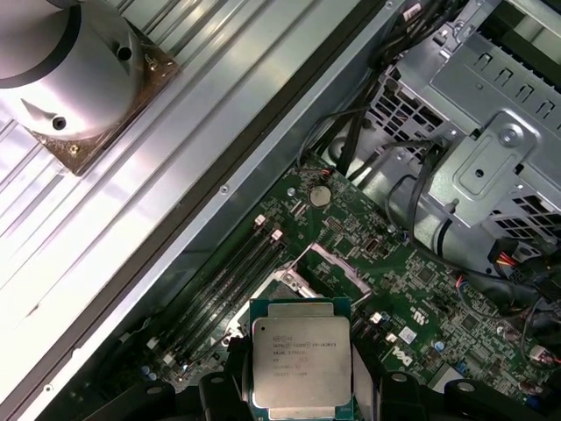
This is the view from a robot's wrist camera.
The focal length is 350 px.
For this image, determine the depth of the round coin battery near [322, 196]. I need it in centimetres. about 32.8 cm
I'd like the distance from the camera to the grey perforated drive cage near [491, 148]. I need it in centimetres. about 25.0 cm
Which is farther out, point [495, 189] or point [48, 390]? point [495, 189]
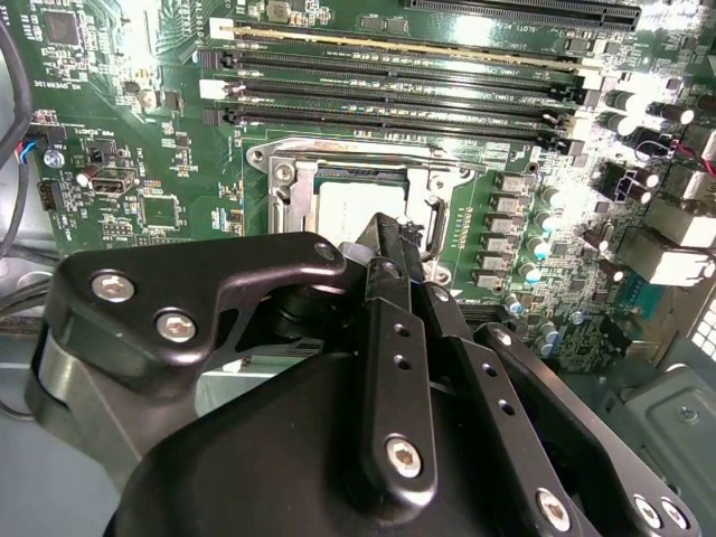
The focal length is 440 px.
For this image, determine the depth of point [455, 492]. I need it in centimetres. about 7.0 cm
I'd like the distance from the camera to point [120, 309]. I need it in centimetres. about 7.0 cm
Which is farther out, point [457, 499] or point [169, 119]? point [169, 119]
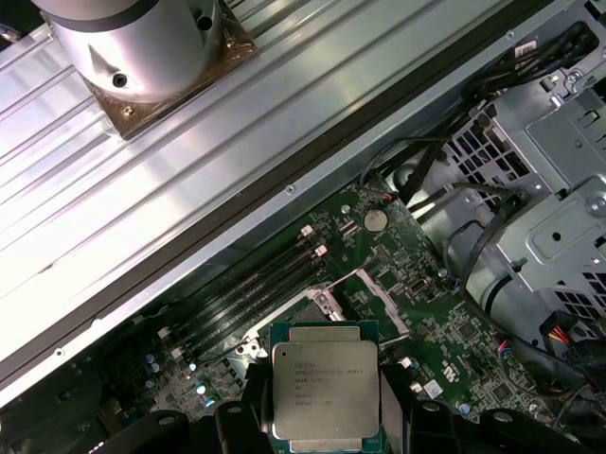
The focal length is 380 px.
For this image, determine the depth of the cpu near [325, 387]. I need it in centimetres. about 14.7 cm
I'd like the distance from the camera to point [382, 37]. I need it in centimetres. about 35.3 cm
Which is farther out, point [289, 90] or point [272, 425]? point [289, 90]
